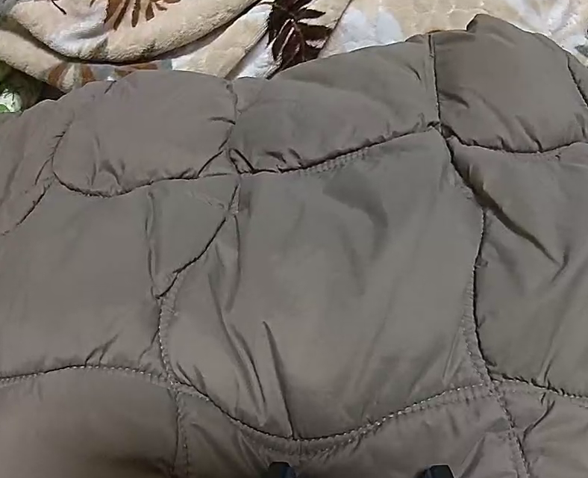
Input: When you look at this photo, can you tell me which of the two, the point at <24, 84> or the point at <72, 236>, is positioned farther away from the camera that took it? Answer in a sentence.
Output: It would be the point at <24, 84>.
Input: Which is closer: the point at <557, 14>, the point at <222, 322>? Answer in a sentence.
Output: The point at <222, 322> is in front.
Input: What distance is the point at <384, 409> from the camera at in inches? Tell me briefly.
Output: Approximately 4.3 inches.
